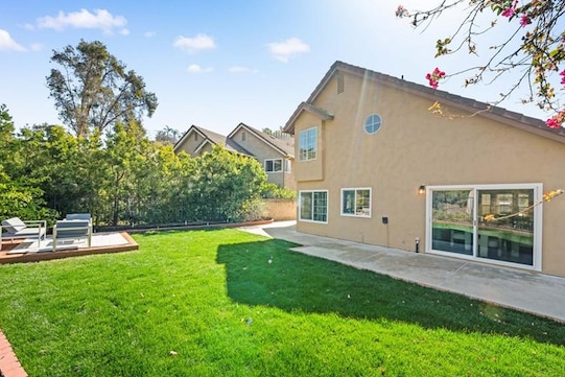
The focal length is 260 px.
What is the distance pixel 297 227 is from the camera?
15628 millimetres

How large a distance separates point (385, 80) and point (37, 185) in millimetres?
15683

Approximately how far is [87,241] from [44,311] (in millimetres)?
6269

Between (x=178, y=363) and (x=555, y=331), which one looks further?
(x=555, y=331)

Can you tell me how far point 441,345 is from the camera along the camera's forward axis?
12.1 ft

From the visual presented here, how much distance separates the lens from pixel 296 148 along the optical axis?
1527 centimetres

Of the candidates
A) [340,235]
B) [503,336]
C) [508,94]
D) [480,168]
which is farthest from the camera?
[340,235]

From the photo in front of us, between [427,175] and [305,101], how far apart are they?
24.8ft

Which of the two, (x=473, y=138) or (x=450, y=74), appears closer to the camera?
(x=450, y=74)

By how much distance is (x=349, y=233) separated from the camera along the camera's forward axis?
12.4m

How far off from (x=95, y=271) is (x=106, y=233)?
689 cm

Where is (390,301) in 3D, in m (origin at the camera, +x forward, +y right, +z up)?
(5.30, 2.23, -2.31)

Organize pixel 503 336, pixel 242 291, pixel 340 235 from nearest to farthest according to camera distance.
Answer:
1. pixel 503 336
2. pixel 242 291
3. pixel 340 235

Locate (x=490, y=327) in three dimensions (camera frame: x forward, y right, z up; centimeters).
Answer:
(423, 349, -232)

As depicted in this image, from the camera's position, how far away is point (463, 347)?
364 cm

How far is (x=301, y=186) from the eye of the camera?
15223mm

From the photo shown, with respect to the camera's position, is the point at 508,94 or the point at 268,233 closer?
the point at 508,94

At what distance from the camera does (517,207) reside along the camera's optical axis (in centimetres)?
747

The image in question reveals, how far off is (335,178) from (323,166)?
3.12 ft

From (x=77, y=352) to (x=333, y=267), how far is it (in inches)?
232

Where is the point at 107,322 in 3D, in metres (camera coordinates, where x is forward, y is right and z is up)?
(4.44, -2.85, -2.18)

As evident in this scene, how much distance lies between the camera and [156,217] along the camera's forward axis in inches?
624

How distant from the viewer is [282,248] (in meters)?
10.6
